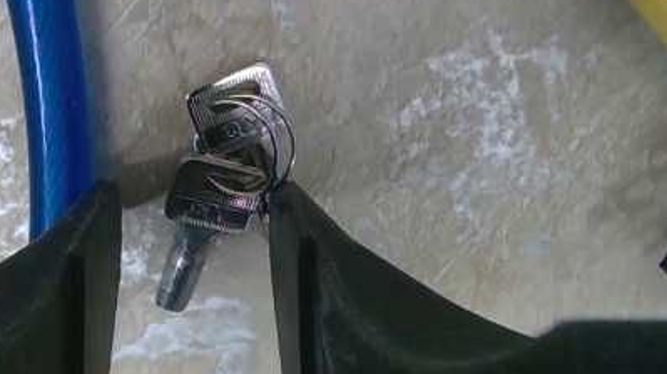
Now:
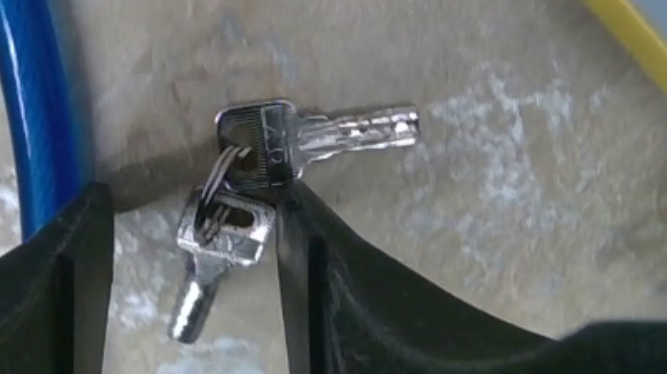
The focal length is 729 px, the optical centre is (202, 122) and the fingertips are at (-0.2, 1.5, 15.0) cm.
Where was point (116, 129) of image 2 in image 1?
[108, 77]
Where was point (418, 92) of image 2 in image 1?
[416, 46]
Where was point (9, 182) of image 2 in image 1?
out of view
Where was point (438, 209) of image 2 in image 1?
[433, 166]
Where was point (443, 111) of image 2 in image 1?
[441, 65]
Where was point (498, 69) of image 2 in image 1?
[497, 23]
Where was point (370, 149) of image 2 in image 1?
[366, 103]
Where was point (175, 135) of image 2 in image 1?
[170, 85]
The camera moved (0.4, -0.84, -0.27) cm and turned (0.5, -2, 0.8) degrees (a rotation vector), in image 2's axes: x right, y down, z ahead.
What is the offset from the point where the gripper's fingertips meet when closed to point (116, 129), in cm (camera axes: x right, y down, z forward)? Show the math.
Match in image 1: (108, 77)
Lens distortion: small
Without the rotation = (108, 77) rotated by (-0.5, 2, -0.8) degrees = (133, 85)
Parallax in y = 85 - 129 = -44 px
Pixels from centre = 85 - 122 = -37 px
Depth = (focal length · move down - pixels from centre · move ahead) / parallax = (729 · (-0.84) - (-37) · (-0.27)) / (-44) = (-612.36 - 9.99) / (-44) = -622.35 / (-44) = 14.1 cm
Right of the camera = (x - centre x) · depth / focal length = (116 - 202) · 14.1 / 729 = -1.7 cm
Down from the camera = (y - centre y) · depth / focal length = (129 - 122) · 14.1 / 729 = 0.1 cm
From the fingertips = (right, down, depth) - fingertips = (-1.7, 0.1, 14.1) - (-0.2, 1.5, 15.0) = (-1.5, -1.4, -0.9) cm
Between the fingers? maybe
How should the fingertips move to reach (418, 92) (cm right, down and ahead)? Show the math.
Match in image 1: (416, 46)
Lens distortion: small
Without the rotation = (416, 46) rotated by (-0.5, 2, -0.8) degrees = (443, 48)
Parallax in y = 48 - 92 = -44 px
Pixels from centre = 48 - 122 = -74 px
Depth = (focal length · move down - pixels from centre · move ahead) / parallax = (729 · (-0.84) - (-74) · (-0.27)) / (-44) = (-612.36 - 19.98) / (-44) = -632.34 / (-44) = 14.4 cm
Right of the camera = (x - centre x) · depth / focal length = (418 - 202) · 14.4 / 729 = 4.3 cm
Down from the camera = (y - centre y) · depth / focal length = (92 - 122) · 14.4 / 729 = -0.6 cm
From the fingertips = (right, down, depth) - fingertips = (4.3, -0.6, 14.4) - (-0.2, 1.5, 15.0) = (4.5, -2.1, -0.6) cm
Between the fingers? maybe
